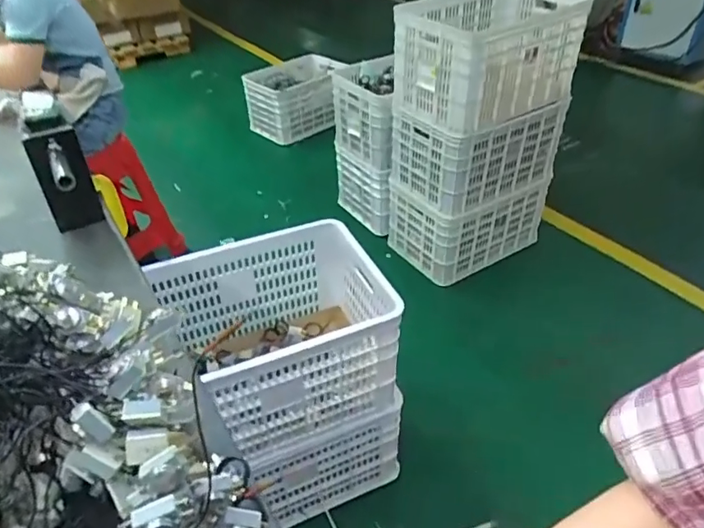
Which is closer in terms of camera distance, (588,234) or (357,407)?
(357,407)

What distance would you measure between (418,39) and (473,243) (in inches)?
27.42

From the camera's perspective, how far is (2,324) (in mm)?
565

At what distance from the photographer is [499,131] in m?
1.639

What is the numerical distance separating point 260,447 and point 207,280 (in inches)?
14.95

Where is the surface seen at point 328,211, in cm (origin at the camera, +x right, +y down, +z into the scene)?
(-9.7, -22.3, 225.3)

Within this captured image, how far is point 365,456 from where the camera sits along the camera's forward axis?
4.037ft

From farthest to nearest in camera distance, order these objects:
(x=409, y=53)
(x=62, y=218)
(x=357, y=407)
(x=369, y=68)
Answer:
(x=369, y=68) > (x=409, y=53) > (x=357, y=407) > (x=62, y=218)

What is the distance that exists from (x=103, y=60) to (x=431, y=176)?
1.100 m

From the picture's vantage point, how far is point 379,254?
209.2 cm

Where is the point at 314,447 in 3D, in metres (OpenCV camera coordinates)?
(-0.081, 0.393, 1.140)

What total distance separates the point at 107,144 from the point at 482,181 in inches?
47.32

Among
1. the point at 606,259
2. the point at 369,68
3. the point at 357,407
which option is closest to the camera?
the point at 357,407

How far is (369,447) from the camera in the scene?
121.8cm

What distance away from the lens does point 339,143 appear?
6.870 ft

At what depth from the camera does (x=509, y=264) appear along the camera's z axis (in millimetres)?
2089

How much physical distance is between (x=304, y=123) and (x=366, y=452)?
1.830 m

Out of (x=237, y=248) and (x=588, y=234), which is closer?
(x=237, y=248)

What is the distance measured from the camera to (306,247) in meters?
1.225

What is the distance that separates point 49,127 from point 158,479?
73.3 cm

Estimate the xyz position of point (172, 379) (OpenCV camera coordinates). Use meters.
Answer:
(-0.197, 0.127, 0.581)

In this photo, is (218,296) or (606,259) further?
(606,259)

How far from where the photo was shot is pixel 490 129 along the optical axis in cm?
160.2
